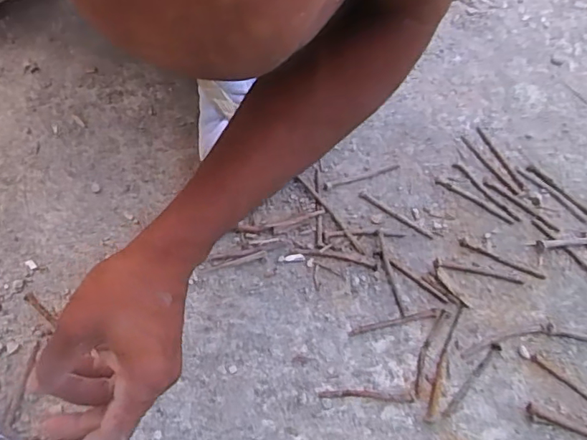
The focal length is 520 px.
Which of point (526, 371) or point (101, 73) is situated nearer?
point (526, 371)

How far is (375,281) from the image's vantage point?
1.516 feet

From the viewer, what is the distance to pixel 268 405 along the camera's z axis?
420mm

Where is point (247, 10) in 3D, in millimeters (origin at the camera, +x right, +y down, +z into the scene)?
(-14, -61, 147)

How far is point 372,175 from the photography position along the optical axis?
495mm

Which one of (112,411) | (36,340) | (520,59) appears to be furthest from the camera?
(520,59)

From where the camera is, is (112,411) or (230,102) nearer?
(112,411)

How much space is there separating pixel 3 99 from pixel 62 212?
144 mm

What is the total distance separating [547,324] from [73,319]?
14.95 inches

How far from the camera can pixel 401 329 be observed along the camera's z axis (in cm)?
45.2

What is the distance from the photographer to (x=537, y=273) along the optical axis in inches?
18.98

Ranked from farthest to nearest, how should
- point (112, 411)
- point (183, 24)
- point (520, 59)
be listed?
point (520, 59) → point (112, 411) → point (183, 24)

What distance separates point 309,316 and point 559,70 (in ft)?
1.19

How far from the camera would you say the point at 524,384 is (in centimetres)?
44.7

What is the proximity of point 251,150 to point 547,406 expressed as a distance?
319mm

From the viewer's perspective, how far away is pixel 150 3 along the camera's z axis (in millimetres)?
142

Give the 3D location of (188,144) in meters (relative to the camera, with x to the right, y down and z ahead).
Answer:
(-0.102, -0.073, 0.488)

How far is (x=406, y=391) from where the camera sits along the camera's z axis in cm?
43.6

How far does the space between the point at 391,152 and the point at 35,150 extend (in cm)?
34.2

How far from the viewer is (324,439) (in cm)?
41.6

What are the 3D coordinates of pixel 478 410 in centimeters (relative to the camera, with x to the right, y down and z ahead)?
(14.3, 15.0, 43.7)

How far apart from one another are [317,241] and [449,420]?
0.17 metres

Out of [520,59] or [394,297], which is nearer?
[394,297]
